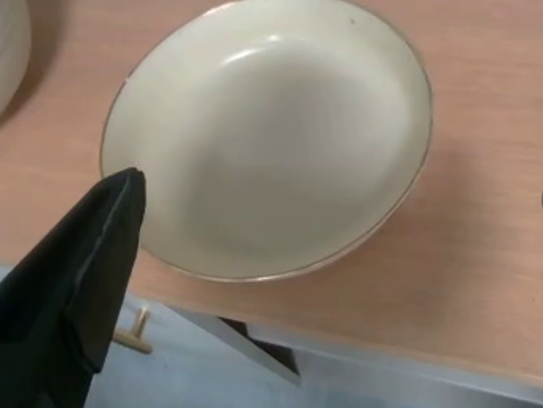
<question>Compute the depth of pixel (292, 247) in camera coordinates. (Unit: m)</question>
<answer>Approx. 0.223 meters</answer>
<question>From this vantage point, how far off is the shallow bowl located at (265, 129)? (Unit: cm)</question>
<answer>Approx. 25.2 centimeters</answer>
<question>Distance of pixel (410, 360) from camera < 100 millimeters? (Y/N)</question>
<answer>N</answer>
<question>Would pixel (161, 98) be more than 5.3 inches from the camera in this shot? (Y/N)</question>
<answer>Y</answer>
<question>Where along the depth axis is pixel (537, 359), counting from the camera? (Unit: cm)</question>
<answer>Approx. 18.2 centimeters</answer>
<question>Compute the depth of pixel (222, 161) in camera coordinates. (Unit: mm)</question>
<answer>Approx. 250 millimeters</answer>
